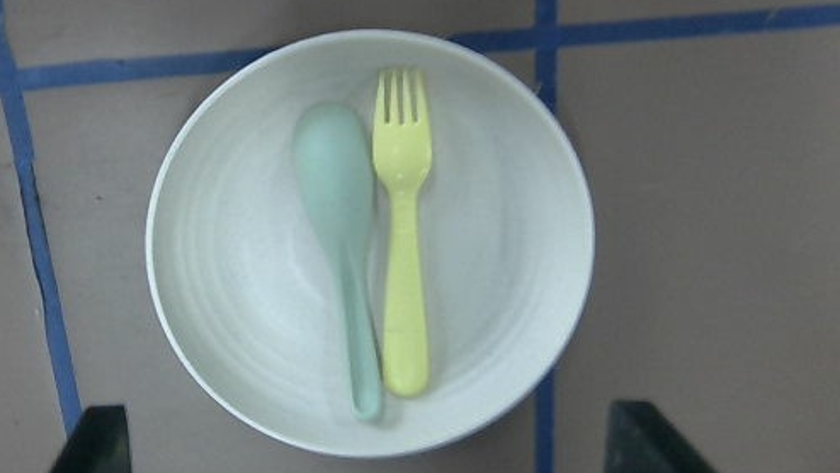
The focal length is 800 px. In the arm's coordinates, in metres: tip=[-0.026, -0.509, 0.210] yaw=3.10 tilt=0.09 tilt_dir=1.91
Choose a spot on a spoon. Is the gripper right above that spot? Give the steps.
Spoon: at (332, 153)
Spot straight below the gripper: (330, 190)
Gap right in the image ≈ 0.000 m
Gap up in the image ≈ 0.016 m
Image right, in the arm's axes = (cos(yaw), sin(yaw)) = (cos(3.10), sin(3.10)) = (-0.999, 0.042)
Image up, in the arm's axes = (-sin(yaw), cos(yaw)) = (-0.042, -0.999)
Move = gap right × image right + gap up × image up = 0.000 × (-0.999, 0.042) + 0.016 × (-0.042, -0.999) = (-0.001, -0.016) m
Target = tip + move = (-0.026, -0.509) + (-0.001, -0.016) = (-0.027, -0.525) m
Distance to move = √((-0.001)² + (-0.016)²) = 0.016 m
Lined up (within 0.02 m)? 0.016 < 0.02, so yes
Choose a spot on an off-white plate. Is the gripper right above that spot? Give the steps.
Off-white plate: at (245, 298)
Spot straight below the gripper: (330, 190)
Gap right in the image ≈ -0.042 m
Gap up in the image ≈ -0.055 m
Image right, in the arm's axes = (cos(yaw), sin(yaw)) = (cos(3.10), sin(3.10)) = (-0.999, 0.042)
Image up, in the arm's axes = (-sin(yaw), cos(yaw)) = (-0.042, -0.999)
Move = gap right × image right + gap up × image up = -0.042 × (-0.999, 0.042) + (-0.055) × (-0.042, -0.999) = (0.044, 0.053) m
Target = tip + move = (-0.026, -0.509) + (0.044, 0.053) = (0.018, -0.456) m
Distance to move = √(0.044² + 0.053²) = 0.069 m
Lined up (within 0.02 m)? 0.069 ≥ 0.02, so no
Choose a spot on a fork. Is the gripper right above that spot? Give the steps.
Fork: at (400, 131)
Spot straight below the gripper: (330, 190)
Gap right in the image ≈ 0.031 m
Gap up in the image ≈ 0.025 m
Image right, in the arm's axes = (cos(yaw), sin(yaw)) = (cos(3.10), sin(3.10)) = (-0.999, 0.042)
Image up, in the arm's axes = (-sin(yaw), cos(yaw)) = (-0.042, -0.999)
Move = gap right × image right + gap up × image up = 0.031 × (-0.999, 0.042) + 0.025 × (-0.042, -0.999) = (-0.032, -0.024) m
Target = tip + move = (-0.026, -0.509) + (-0.032, -0.024) = (-0.058, -0.533) m
Distance to move = √((-0.032)² + (-0.024)²) = 0.040 m
Lined up (within 0.02 m)? 0.040 ≥ 0.02, so no
